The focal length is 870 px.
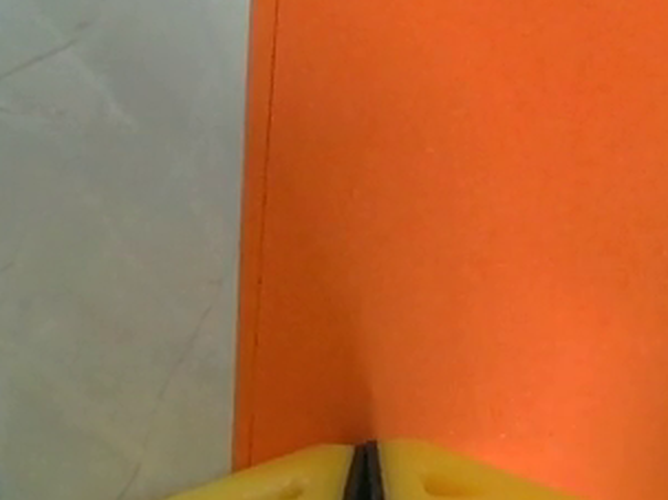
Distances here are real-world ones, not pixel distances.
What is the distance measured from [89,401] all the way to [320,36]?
3.5 centimetres

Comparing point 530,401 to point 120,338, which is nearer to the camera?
point 120,338

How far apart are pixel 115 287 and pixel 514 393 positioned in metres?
0.051

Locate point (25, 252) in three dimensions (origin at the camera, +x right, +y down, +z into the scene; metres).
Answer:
(-0.022, 0.000, 0.062)

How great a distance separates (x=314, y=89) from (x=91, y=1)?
21mm

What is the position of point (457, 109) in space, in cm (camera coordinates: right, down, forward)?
(1.2, -1.3, 8.1)

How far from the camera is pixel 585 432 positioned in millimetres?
108

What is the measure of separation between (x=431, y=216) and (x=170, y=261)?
0.088 feet

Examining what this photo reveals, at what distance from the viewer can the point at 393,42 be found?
0.074 meters

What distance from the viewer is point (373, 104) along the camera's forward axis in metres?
0.076

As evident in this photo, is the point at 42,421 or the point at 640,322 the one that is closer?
the point at 42,421

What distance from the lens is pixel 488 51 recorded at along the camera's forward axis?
0.080 metres

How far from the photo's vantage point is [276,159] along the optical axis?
0.239 ft

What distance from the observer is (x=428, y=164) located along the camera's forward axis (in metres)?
0.082

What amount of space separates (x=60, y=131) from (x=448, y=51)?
1.41 inches

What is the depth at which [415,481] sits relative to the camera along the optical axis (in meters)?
0.080

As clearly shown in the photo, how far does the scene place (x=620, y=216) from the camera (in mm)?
98

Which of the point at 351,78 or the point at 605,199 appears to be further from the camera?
the point at 605,199

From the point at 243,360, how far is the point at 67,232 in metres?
0.022

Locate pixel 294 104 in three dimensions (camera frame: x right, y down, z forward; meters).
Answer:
(-0.003, -0.012, 0.071)

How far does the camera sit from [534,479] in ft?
0.350
